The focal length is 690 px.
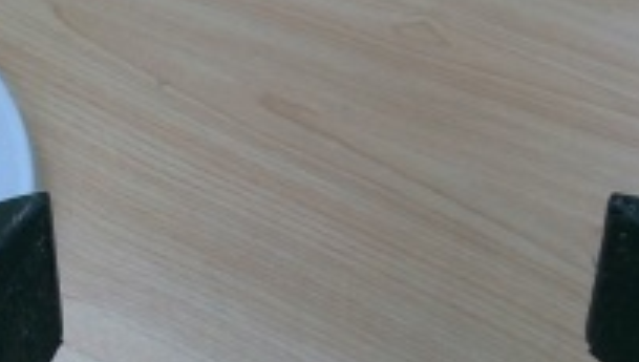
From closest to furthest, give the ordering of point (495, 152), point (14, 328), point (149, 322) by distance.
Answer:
point (14, 328)
point (149, 322)
point (495, 152)

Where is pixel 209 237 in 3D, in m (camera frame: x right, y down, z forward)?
(-0.034, 0.017, 0.207)

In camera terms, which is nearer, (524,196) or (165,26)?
(524,196)

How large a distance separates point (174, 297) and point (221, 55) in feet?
0.319

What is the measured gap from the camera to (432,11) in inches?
10.75

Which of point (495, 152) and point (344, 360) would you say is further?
point (495, 152)

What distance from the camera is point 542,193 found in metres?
0.229

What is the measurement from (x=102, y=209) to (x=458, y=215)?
0.112 meters

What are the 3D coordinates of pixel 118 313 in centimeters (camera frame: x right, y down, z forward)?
(-5.7, 3.8, 19.1)

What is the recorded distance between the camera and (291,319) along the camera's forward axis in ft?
0.641

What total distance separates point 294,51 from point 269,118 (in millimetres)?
33

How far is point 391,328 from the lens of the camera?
19.7 cm

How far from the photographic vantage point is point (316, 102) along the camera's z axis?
242 millimetres

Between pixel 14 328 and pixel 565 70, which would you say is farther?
pixel 565 70

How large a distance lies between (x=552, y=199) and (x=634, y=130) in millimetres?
47

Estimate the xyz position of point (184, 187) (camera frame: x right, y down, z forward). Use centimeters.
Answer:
(-4.3, 0.2, 21.7)

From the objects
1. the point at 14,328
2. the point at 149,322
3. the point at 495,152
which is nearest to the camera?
the point at 14,328

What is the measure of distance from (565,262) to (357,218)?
0.065 metres

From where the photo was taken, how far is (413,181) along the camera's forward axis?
0.227 meters

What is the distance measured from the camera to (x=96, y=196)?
21.1cm

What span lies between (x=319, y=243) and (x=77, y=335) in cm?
7.5

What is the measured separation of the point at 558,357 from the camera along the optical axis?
198 mm

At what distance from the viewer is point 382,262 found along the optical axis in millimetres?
209
